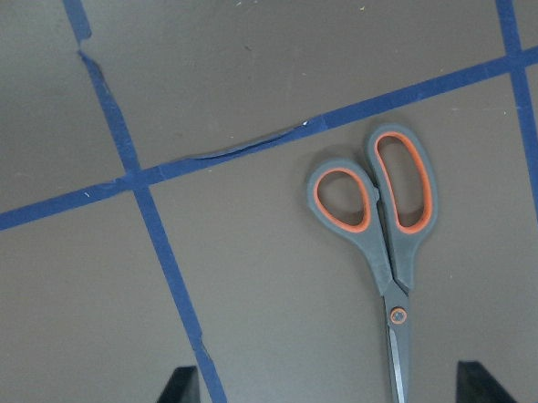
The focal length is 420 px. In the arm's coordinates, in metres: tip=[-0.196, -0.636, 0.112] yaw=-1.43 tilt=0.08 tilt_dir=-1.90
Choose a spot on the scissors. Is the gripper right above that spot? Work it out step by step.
Scissors: pixel (387, 243)
Where the gripper would land: (300, 285)
Error right in the picture: about 0.055 m
Error up in the picture: about 0.027 m
Picture right, in the arm's axes = (cos(yaw), sin(yaw)) = (cos(-1.43), sin(-1.43)) = (0.140, -0.990)
Picture up, in the arm's axes = (-sin(yaw), cos(yaw)) = (0.990, 0.140)
Move = error right * picture right + error up * picture up = 0.055 * (0.140, -0.990) + 0.027 * (0.990, 0.140) = (0.034, -0.051) m
Target = tip + move = (-0.196, -0.636) + (0.034, -0.051) = (-0.162, -0.687) m
Distance to move = sqrt(0.034^2 + (-0.051)^2) = 0.061 m
Lined up (within 0.02 m)? 0.061 >= 0.02, so no
